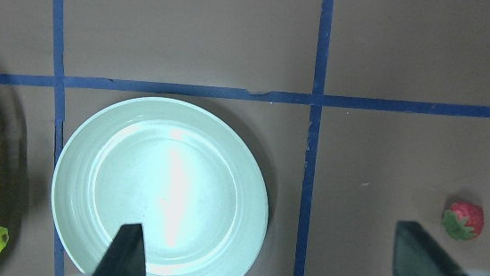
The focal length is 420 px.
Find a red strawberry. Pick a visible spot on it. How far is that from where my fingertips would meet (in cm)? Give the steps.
Where the fingertips would meet: at (268, 233), depth ~ 15.9 cm
Red strawberry: at (463, 218), depth ~ 35.0 cm
Forward = object depth - fingertip depth = 35.0 - 15.9 = 19.1 cm
Right of the fingertips ~ 17.9 cm
Down from the fingertips ~ 3.4 cm
Distance = sqrt(forward**2 + right**2 + down**2) = sqrt(19.1**2 + 17.9**2 + 3.4**2) = 26.4 cm
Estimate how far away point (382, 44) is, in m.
0.357
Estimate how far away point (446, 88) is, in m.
0.359
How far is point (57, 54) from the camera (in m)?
0.384
